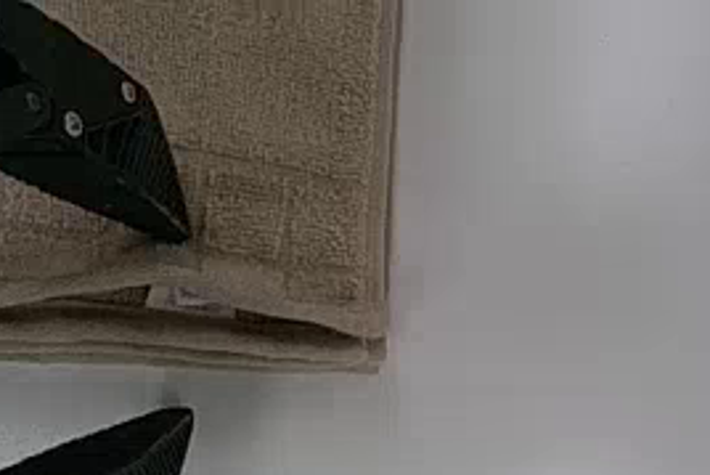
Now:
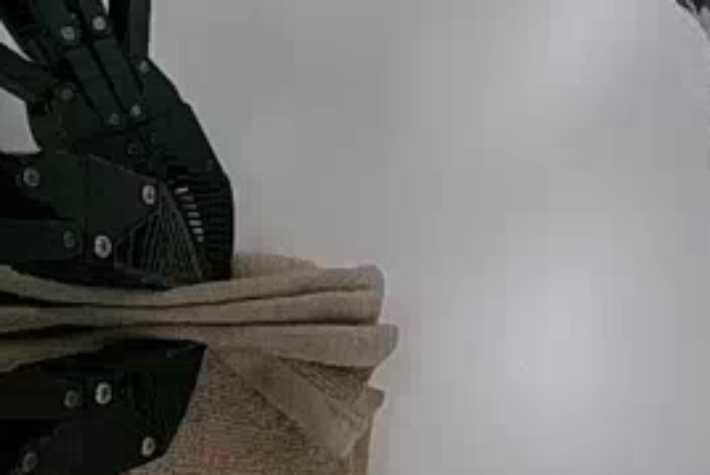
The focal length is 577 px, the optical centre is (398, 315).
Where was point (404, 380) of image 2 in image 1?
out of view
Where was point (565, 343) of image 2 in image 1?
out of view
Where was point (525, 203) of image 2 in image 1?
out of view
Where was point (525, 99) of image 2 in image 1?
out of view
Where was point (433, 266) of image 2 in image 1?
out of view
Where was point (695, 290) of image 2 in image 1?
out of view
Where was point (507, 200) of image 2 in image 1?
out of view
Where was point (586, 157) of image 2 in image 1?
out of view
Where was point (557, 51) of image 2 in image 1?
out of view
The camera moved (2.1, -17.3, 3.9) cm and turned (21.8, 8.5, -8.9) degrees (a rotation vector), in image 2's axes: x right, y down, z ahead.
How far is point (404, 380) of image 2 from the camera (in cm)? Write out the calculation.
In image 1: out of view, so can't triangulate
Depth by eye ≈ 29.2 cm
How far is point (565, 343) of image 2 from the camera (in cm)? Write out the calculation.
In image 1: out of view, so can't triangulate
Depth by eye ≈ 34.9 cm
